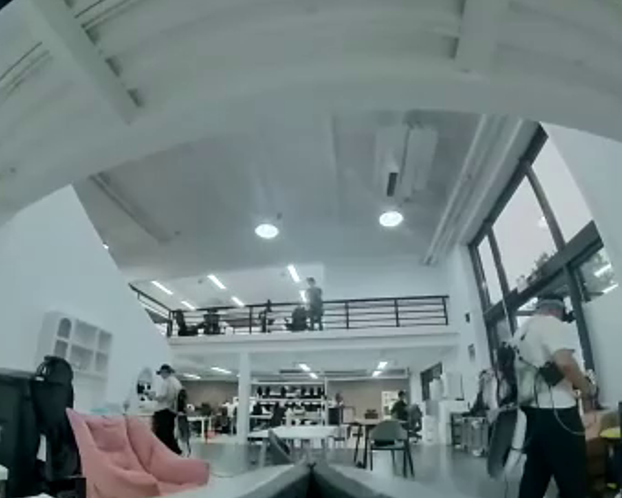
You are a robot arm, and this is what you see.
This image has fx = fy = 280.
Who is nearer to the camera, the spot at pixel 74,234 or the spot at pixel 345,383? -> the spot at pixel 74,234
Let me know the depth of the spot at pixel 211,342. No need to be exact. Say it as you would aloud. -> six hundred fifty-one centimetres
what is distance of the spot at pixel 479,372 to the camera
No need to be exact. Say it as you would aloud. -> four hundred fifty centimetres
How far into the scene is the spot at pixel 373,263, counting from the camera? No need to be exact. Say it as you would aloud. -> seven hundred forty-three centimetres
Which one's nearer, the spot at pixel 77,278 or the spot at pixel 288,166? -> the spot at pixel 77,278
